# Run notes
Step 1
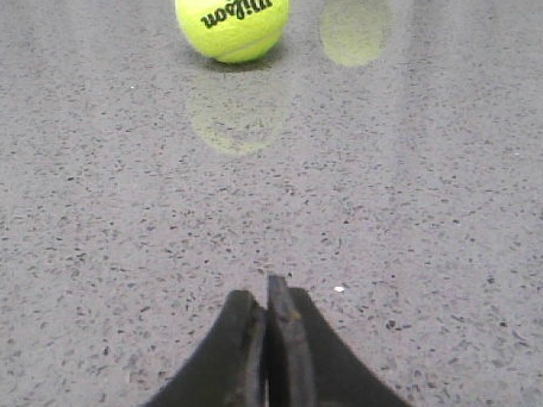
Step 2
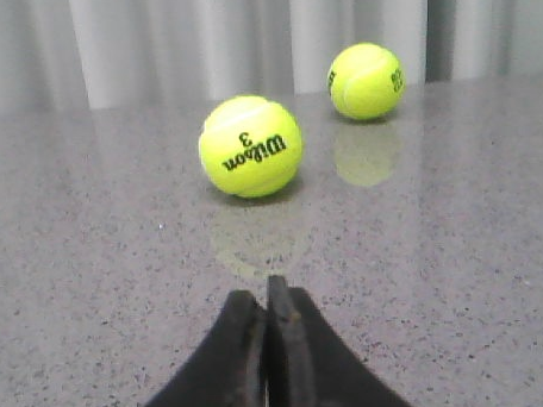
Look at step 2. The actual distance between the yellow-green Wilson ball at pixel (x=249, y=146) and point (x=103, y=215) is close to 0.113 metres.
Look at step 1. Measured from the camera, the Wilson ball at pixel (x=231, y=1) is 0.327 metres away.
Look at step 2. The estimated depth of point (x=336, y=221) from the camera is 0.353 metres.
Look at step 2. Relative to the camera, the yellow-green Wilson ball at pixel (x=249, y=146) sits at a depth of 0.361 metres.
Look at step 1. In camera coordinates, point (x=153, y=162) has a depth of 0.268 metres.
